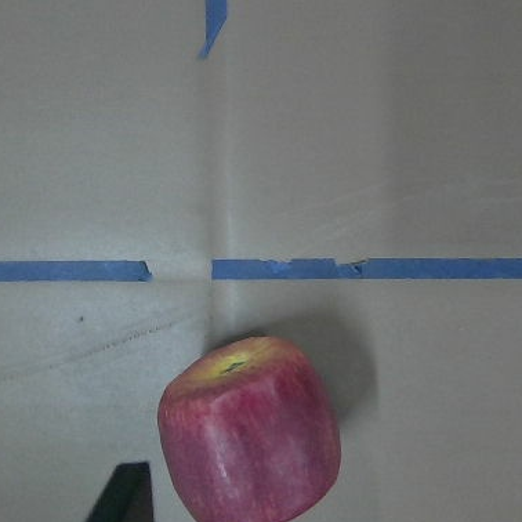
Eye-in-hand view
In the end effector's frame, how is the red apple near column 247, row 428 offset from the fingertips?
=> left: 3.1 cm, down: 2.7 cm, forward: 9.2 cm
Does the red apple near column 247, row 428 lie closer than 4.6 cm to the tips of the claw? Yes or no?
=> no
